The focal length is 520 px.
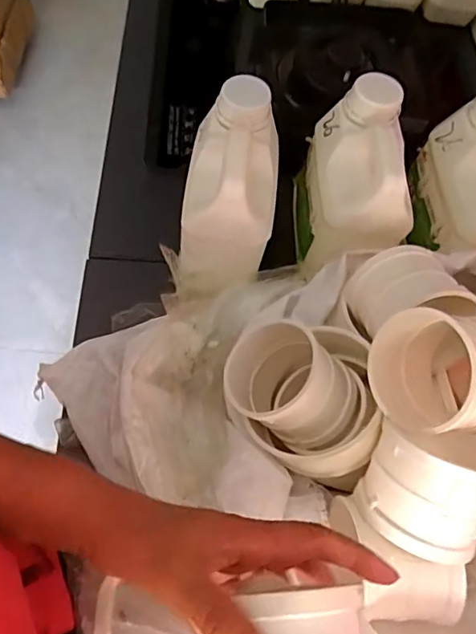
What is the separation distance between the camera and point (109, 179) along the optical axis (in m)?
0.600

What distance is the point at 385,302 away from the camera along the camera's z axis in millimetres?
415

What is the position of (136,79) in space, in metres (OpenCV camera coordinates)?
(-0.126, -0.293, 0.624)

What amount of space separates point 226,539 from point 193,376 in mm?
197

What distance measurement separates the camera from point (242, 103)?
437mm

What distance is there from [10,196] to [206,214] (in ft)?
4.673

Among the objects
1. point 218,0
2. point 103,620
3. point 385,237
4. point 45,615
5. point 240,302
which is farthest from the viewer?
point 218,0

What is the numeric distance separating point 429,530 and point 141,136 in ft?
1.605

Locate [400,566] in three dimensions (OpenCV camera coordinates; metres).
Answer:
(0.105, 0.164, 0.367)

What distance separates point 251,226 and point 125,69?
1.155 ft

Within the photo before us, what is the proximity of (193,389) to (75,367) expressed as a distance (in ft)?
0.372

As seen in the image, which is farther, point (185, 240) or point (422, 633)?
point (185, 240)

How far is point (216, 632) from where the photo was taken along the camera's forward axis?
0.224 m

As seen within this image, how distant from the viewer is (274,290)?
497 millimetres

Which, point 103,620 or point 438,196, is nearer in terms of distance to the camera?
point 103,620

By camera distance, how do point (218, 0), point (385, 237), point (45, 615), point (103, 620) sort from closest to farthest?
point (45, 615) → point (103, 620) → point (385, 237) → point (218, 0)

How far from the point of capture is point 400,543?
364mm

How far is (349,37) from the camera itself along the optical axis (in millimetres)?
672

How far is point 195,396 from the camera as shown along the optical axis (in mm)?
457

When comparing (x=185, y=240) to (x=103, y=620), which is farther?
(x=185, y=240)

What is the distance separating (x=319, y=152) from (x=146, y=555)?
0.384 m

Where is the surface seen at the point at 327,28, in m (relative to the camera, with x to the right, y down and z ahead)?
(0.111, -0.370, 0.668)

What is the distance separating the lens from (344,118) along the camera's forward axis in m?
0.471
